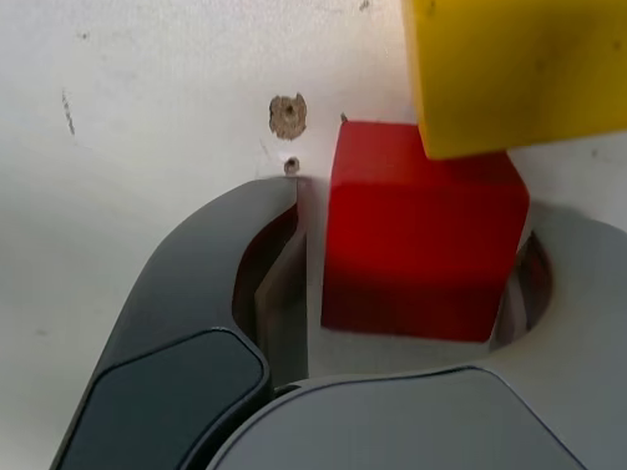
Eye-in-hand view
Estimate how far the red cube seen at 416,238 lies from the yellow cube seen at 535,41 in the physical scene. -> 41 millimetres.
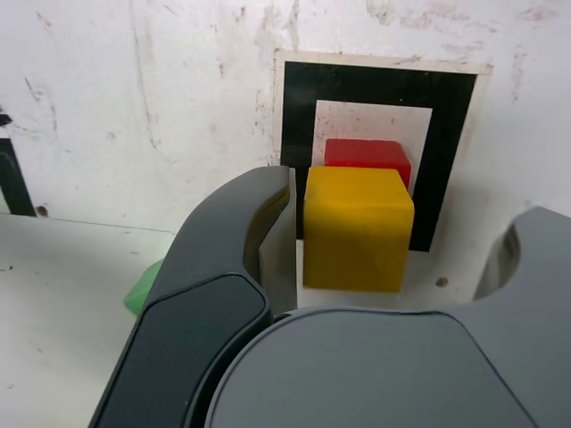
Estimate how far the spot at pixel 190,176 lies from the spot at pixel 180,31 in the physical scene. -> 80 millimetres.
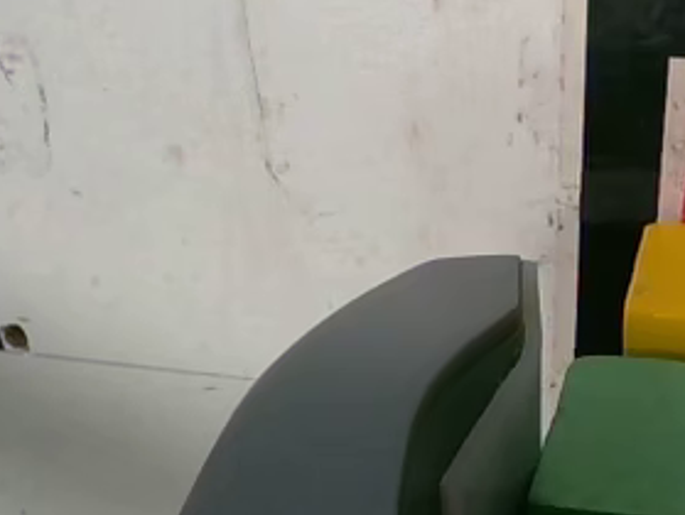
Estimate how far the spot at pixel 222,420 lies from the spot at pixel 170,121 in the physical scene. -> 87 millimetres.
